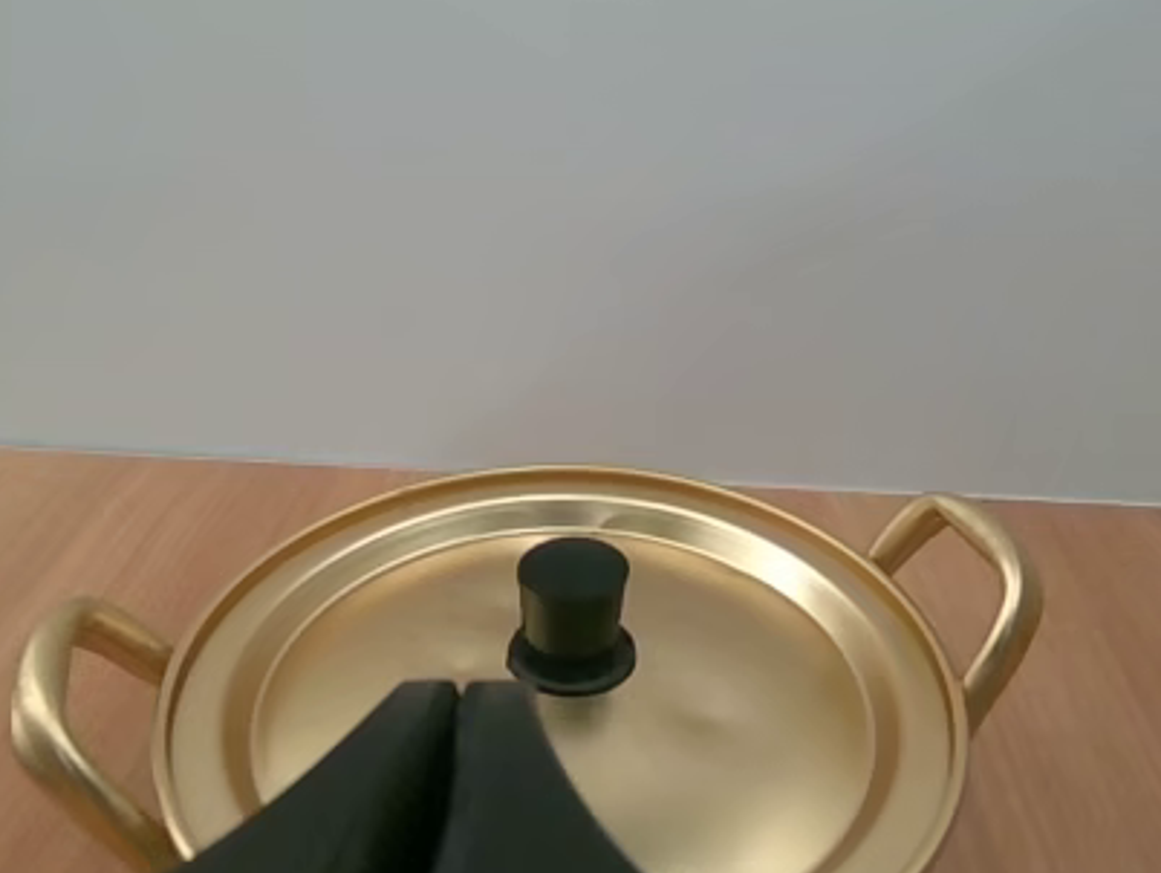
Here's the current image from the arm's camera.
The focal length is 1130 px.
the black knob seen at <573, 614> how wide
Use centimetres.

Approx. 2.0 cm

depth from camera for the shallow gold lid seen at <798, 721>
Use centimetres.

Approx. 23.4 cm

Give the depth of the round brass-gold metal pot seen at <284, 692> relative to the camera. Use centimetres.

Approx. 24.2 cm

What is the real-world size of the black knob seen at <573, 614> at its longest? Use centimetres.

Approx. 3.2 cm

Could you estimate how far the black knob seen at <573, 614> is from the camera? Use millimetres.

Approx. 224 mm

